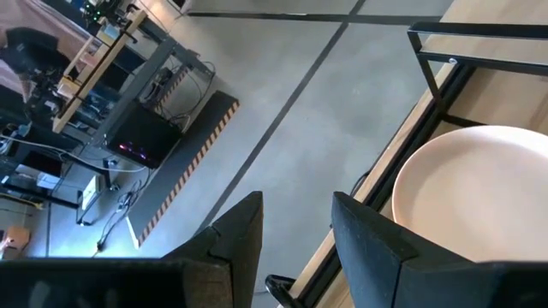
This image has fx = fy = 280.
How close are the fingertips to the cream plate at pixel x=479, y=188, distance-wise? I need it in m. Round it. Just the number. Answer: 0.31
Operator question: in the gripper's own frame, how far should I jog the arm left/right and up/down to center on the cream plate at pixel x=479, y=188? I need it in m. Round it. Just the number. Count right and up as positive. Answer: (0.23, -0.09)
